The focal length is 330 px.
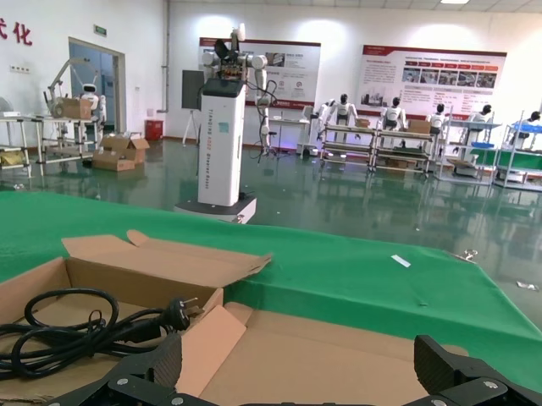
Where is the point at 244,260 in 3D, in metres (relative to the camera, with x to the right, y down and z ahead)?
(-0.053, 0.104, 0.620)

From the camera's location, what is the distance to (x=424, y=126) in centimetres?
551.5

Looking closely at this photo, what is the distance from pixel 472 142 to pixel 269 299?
594.8 centimetres

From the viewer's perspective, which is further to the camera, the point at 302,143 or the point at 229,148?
the point at 302,143

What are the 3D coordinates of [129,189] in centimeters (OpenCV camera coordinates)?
(-165.0, -17.5, 382.2)

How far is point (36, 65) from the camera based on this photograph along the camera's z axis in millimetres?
4712

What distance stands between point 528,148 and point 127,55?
685.3cm

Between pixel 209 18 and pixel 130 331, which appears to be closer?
pixel 130 331

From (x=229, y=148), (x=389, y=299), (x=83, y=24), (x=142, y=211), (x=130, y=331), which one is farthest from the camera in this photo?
(x=83, y=24)

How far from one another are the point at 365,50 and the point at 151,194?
459.1cm

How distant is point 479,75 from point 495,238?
3.843 metres

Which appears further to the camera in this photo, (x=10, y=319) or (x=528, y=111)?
(x=528, y=111)

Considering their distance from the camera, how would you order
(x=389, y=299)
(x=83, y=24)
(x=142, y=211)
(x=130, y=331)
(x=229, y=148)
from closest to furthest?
(x=130, y=331)
(x=389, y=299)
(x=142, y=211)
(x=229, y=148)
(x=83, y=24)

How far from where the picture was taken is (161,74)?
6.853 metres

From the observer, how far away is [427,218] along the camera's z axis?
355.2 cm

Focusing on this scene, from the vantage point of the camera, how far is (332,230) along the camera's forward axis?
3.047 m

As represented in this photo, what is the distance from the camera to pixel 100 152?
4.799 metres

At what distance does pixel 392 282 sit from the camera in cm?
59.0

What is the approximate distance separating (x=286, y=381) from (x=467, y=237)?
3273 mm

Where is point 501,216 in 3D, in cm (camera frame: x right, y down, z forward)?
(263.3, 13.8, 377.7)

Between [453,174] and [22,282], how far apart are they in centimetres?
616.6

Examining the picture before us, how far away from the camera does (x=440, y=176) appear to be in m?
5.500

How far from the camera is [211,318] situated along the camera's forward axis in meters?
0.374
